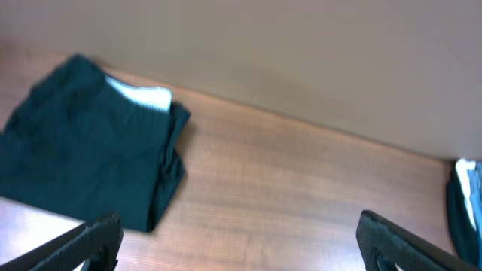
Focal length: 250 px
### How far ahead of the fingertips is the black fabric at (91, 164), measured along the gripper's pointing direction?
Around 26.2 centimetres forward.

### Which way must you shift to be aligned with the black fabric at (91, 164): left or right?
Left, no doubt.

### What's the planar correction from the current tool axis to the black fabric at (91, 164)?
It's 24.3 centimetres left and 14.3 centimetres down in the gripper's frame.

